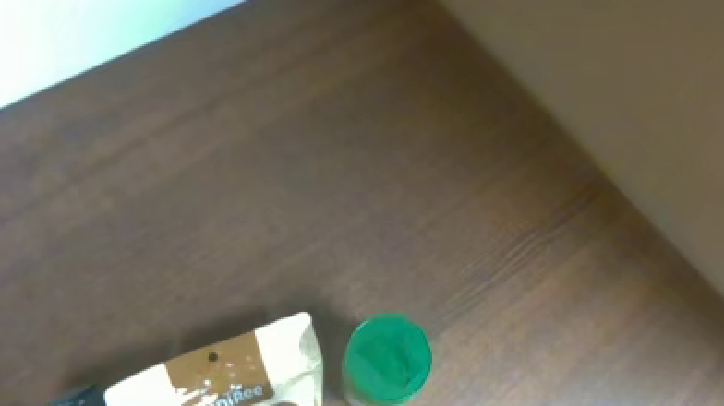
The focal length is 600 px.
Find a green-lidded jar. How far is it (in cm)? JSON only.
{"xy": [388, 349], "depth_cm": 45.2}
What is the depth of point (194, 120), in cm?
59.8
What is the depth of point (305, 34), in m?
0.674
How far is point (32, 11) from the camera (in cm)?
50.9
